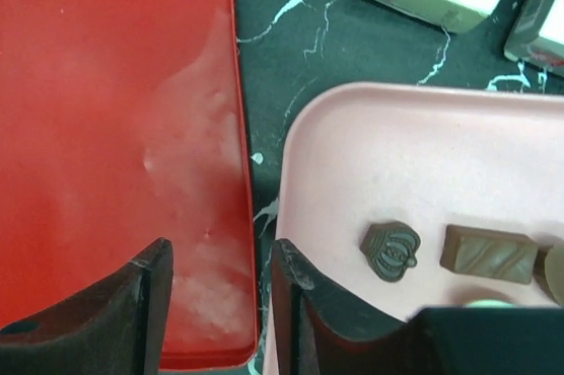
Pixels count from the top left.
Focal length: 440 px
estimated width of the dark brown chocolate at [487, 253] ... 2.0 cm
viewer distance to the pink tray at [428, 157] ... 20.1 cm
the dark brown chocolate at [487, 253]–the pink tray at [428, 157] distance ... 4.9 cm
